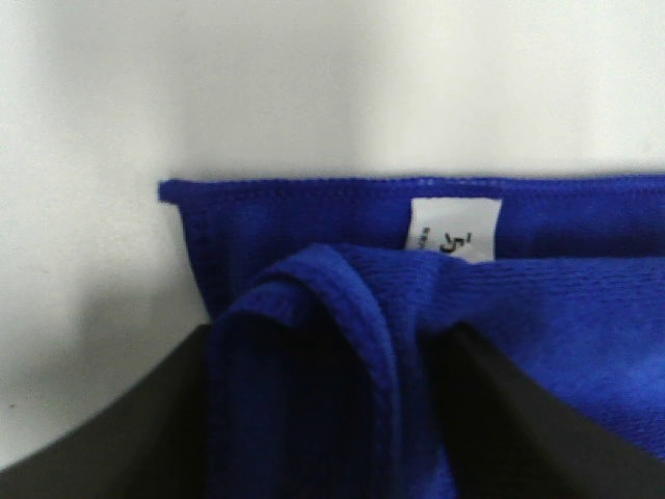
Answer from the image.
(1) Let me know the depth of the small white tag at column 455, row 231. Measure in centimeters. Round it.
Solution: 13 cm
(2) At what distance from the camera does the surface at column 430, row 271 appear? Measure in centimeters. Round it.
Solution: 11 cm
(3) I need the actual distance from the small white tag at column 455, row 231 to the surface at column 206, row 210, not the on-screen one. Measure in centimeters. Round it.
Solution: 6 cm
(4) Using depth, how far is the surface at column 323, row 24 from the surface at column 277, row 363? Measure in centimeters. Round it.
Solution: 8 cm
(5) Give the depth of the surface at column 277, row 363 relative to the camera. Measure in centimeters. Round it.
Solution: 10 cm
(6) So how far is the surface at column 204, row 20 from the surface at column 430, row 271? Measure in centimeters. Round it.
Solution: 8 cm
(7) distance camera the surface at column 204, row 20
Measure in centimeters. Round it.
Solution: 12 cm
